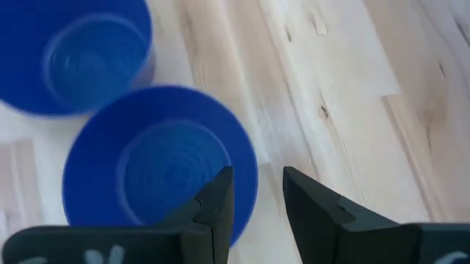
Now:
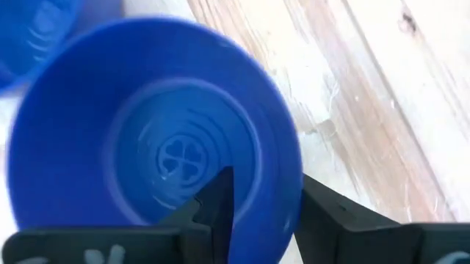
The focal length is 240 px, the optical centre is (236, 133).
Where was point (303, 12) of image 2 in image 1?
[262, 93]
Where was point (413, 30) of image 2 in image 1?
[326, 117]
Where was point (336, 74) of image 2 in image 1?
[277, 135]
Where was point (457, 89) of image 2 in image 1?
[348, 158]
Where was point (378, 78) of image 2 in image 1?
[303, 142]
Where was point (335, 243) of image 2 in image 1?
on the gripper
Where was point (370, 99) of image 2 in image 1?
[296, 154]
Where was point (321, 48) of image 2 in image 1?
[270, 117]
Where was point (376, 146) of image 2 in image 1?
hidden
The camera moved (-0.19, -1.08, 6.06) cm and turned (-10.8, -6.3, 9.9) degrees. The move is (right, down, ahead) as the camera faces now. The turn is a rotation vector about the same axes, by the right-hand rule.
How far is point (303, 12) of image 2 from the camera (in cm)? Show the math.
Match in image 1: (262, 93)
Lens distortion: small
Without the rotation = (262, 93) rotated by (10.8, 6.3, -9.9) degrees = (279, 37)
Shift in y = 37 - 12 = 25 px
Pixels from centre = 37 - 133 = -96 px
Depth = (focal length × move down - pixels from centre × move ahead) / shift = (240 × (-1.08) - (-96) × 6.06) / 25 = (-259.2 - (-581.76)) / 25 = 322.56 / 25 = 12.9 cm
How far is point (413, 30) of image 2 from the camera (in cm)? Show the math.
Match in image 1: (326, 117)
Lens distortion: small
Without the rotation = (326, 117) rotated by (10.8, 6.3, -9.9) degrees = (353, 49)
Shift in x = 353 - 413 = -60 px
Pixels from centre = 353 - 236 = 117 px
Depth = (focal length × move right - pixels from centre × move ahead) / shift = (240 × (-0.19) - 117 × 6.06) / (-60) = (-45.6 - 709.02) / (-60) = -754.62 / (-60) = 12.6 cm
